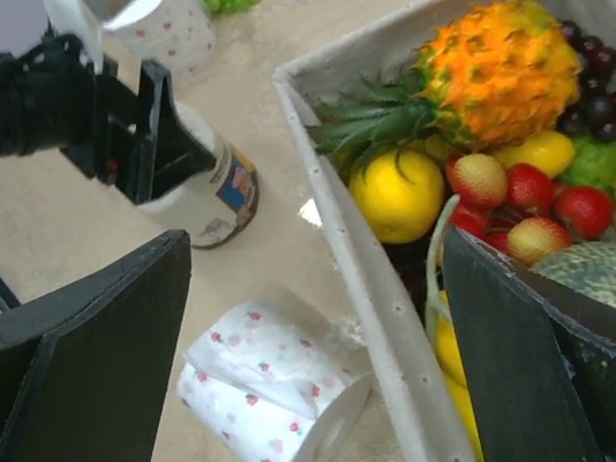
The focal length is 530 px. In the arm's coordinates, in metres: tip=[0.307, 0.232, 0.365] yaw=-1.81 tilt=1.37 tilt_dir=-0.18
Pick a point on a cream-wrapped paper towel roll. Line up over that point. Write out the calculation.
Cream-wrapped paper towel roll: pixel (262, 358)
Where the gripper would land: (418, 356)
Offset right in the image ~ -0.123 m
Offset up in the image ~ 0.011 m
Image right, in the arm's axes = (cos(yaw), sin(yaw)) = (cos(-1.81), sin(-1.81)) = (-0.237, -0.972)
Image up, in the arm's axes = (-sin(yaw), cos(yaw)) = (0.972, -0.237)
Move = offset right * image right + offset up * image up = -0.123 * (-0.237, -0.972) + 0.011 * (0.972, -0.237) = (0.040, 0.117) m
New position = tip + move = (0.307, 0.232) + (0.040, 0.117) = (0.347, 0.349) m
Length of the move = sqrt(0.040**2 + 0.117**2) = 0.124 m
Already lined up (within 0.02 m)? 0.124 >= 0.02, so no
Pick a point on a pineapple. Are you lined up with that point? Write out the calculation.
Pineapple: pixel (492, 82)
Where the gripper would land: (418, 356)
Offset right in the image ~ 0.068 m
Offset up in the image ~ 0.156 m
Image right, in the arm's axes = (cos(yaw), sin(yaw)) = (cos(-1.81), sin(-1.81)) = (-0.237, -0.972)
Image up, in the arm's axes = (-sin(yaw), cos(yaw)) = (0.972, -0.237)
Move = offset right * image right + offset up * image up = 0.068 * (-0.237, -0.972) + 0.156 * (0.972, -0.237) = (0.136, -0.103) m
New position = tip + move = (0.307, 0.232) + (0.136, -0.103) = (0.443, 0.129) m
Length of the move = sqrt(0.136**2 + (-0.103)**2) = 0.171 m
Lined up (within 0.02 m)? 0.171 >= 0.02, so no
